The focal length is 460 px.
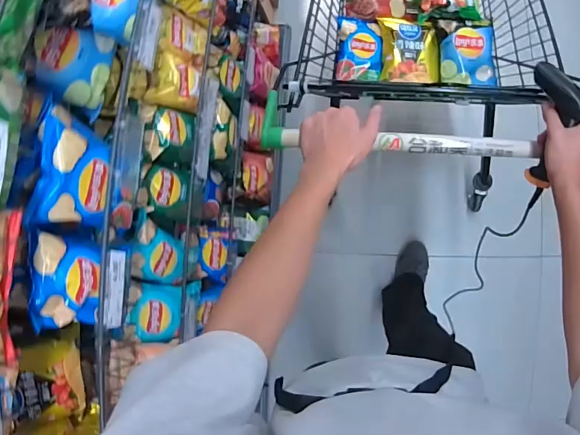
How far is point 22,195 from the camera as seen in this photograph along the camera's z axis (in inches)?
19.98

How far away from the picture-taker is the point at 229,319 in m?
0.441

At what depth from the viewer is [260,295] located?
46.0 centimetres

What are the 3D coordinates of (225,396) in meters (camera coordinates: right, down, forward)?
(-0.050, 0.138, 0.335)

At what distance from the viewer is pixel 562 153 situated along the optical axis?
0.506m

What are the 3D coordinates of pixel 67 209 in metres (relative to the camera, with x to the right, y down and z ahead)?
(-0.273, -0.005, 0.519)

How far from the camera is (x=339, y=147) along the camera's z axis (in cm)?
59.0

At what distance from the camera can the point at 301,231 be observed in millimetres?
512

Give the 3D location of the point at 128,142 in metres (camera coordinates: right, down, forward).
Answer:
(-0.223, -0.100, 0.602)

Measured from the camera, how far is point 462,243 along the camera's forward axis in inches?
60.47

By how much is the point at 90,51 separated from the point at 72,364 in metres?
0.478

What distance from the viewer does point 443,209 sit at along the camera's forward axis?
1.530 metres

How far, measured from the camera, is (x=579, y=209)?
0.483 meters
